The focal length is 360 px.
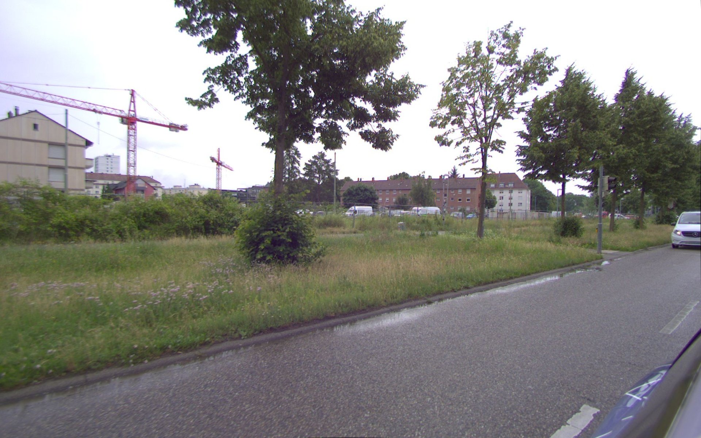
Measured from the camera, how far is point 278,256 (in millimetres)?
8935

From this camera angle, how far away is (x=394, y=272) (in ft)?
26.2

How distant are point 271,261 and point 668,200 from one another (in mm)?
51383

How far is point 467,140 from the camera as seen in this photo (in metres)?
17.7

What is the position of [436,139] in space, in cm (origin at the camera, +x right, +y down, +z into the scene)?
(472, -377, 1896)

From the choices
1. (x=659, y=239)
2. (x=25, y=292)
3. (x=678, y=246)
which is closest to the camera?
(x=25, y=292)

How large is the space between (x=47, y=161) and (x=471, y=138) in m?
51.7

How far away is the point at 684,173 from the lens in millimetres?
32933

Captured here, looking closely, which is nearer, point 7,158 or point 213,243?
point 213,243

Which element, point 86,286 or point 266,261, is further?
point 266,261

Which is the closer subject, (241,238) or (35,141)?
(241,238)

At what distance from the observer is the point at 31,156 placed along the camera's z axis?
144 feet

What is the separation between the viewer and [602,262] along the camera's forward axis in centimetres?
1309

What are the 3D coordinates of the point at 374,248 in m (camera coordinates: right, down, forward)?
(1.15, 1.26, 14.41)

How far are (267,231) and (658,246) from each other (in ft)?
65.6

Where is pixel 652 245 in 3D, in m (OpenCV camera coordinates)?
(15.19, 1.45, 17.96)

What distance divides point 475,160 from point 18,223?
18602 mm

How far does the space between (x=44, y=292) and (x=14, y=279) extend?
224 centimetres

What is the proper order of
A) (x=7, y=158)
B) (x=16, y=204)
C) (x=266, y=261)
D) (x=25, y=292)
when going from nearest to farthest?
(x=25, y=292)
(x=266, y=261)
(x=16, y=204)
(x=7, y=158)

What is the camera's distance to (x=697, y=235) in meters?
17.3

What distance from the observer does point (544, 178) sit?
22.0 m

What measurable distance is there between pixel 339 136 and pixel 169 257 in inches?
230

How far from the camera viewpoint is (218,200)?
1933 centimetres
